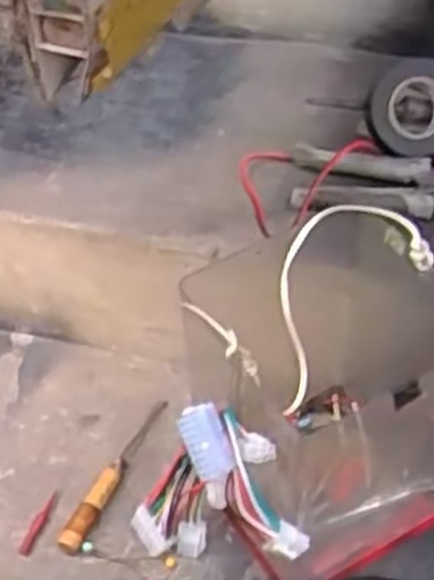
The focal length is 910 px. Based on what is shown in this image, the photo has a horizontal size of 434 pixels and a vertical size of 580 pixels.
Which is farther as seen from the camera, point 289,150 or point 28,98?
point 28,98

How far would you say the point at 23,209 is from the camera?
68.2 cm

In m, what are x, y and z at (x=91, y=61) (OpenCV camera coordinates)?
(-0.062, -0.112, 0.464)

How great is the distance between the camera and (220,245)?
0.653 m

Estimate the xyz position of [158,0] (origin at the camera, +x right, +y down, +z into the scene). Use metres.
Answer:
(-0.033, -0.157, 0.517)

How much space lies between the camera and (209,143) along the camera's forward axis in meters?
0.724

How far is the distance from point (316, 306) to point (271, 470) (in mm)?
122

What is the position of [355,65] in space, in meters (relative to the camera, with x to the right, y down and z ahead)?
(0.113, -0.183, 0.778)

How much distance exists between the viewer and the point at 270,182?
27.08 inches

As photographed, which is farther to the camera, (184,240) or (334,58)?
(334,58)

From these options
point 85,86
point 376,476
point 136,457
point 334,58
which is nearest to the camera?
point 85,86

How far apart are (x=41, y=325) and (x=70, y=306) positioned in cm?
4.4

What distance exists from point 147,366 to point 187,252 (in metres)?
0.133

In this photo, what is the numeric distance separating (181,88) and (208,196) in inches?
5.80

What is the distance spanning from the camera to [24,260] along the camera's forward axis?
708 millimetres

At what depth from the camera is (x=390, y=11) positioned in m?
0.760

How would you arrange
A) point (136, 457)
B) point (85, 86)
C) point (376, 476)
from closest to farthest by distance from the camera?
point (85, 86) → point (376, 476) → point (136, 457)

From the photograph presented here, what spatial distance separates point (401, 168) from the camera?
67.9 centimetres

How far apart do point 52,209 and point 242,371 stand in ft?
0.789

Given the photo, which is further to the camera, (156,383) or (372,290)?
(156,383)

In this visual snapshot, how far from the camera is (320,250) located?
2.053 ft

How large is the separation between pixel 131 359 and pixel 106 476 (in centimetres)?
11.9

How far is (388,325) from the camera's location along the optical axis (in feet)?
2.162
